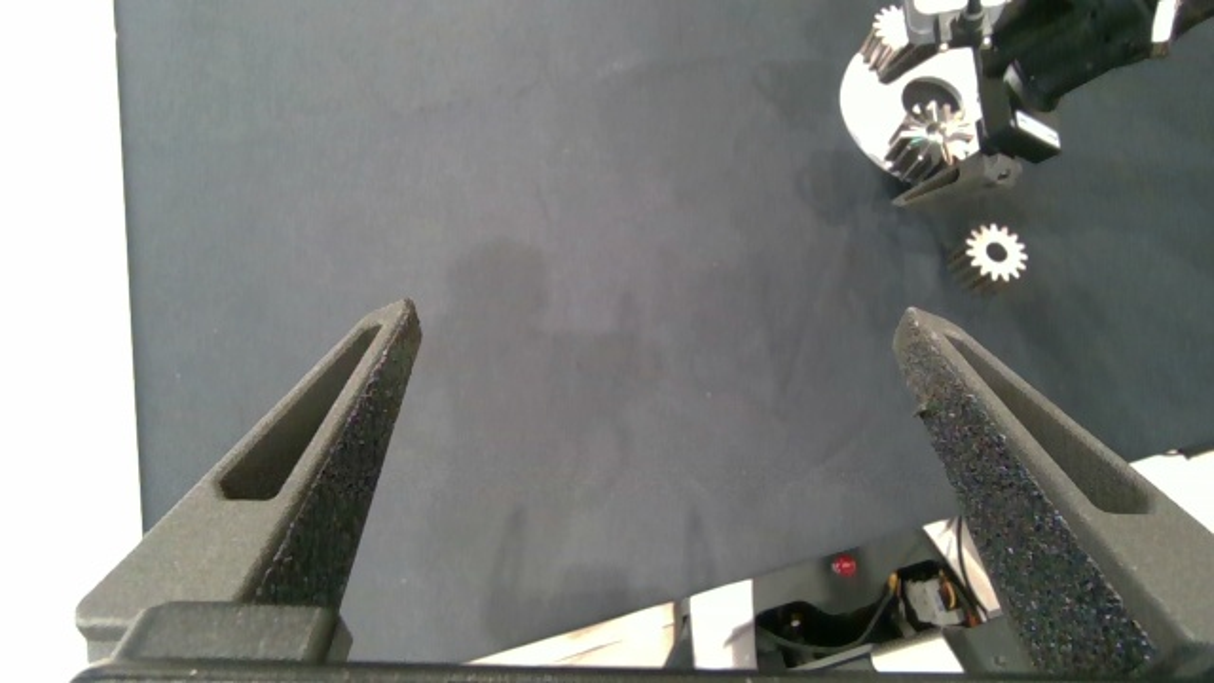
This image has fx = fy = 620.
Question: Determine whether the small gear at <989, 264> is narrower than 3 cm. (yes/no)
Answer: no

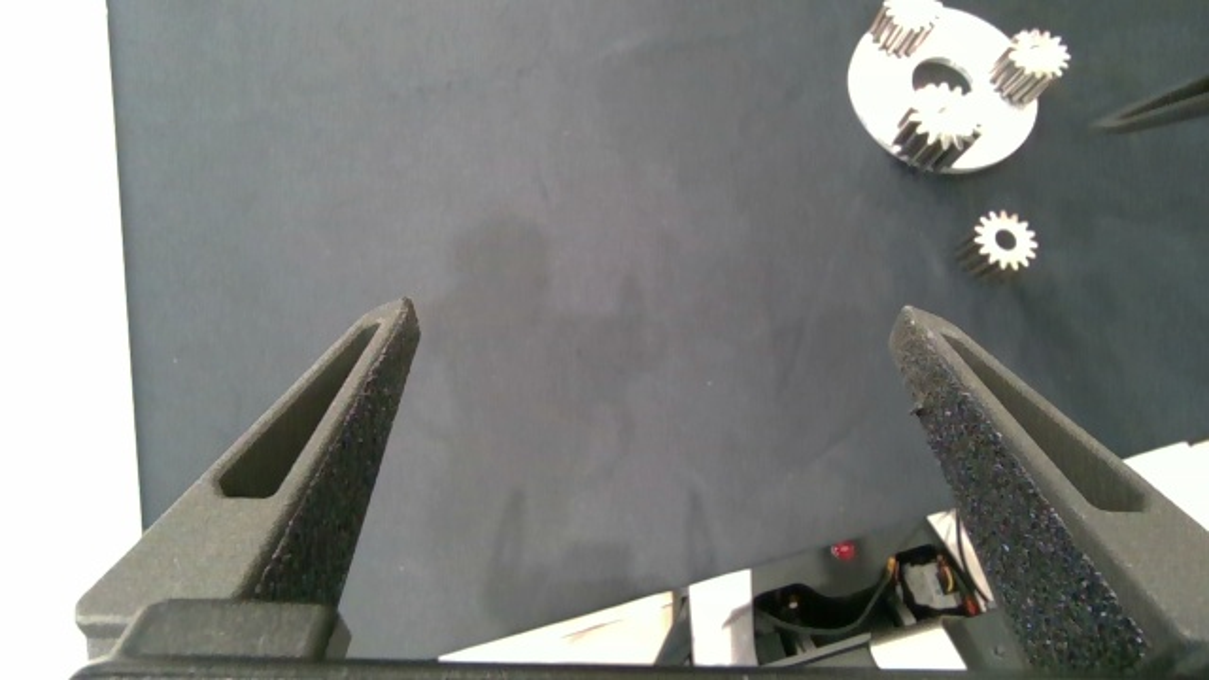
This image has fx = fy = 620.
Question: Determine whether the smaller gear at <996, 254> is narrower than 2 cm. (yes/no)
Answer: no

